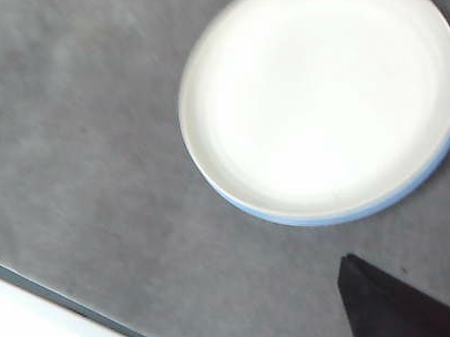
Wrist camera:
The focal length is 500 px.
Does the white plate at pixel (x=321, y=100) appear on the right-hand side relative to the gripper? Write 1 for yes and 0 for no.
1
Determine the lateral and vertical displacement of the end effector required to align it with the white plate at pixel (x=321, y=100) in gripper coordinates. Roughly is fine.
It's 130 mm to the right and 33 mm down in the gripper's frame.
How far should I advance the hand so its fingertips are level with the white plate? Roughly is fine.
About 276 mm along the axis.
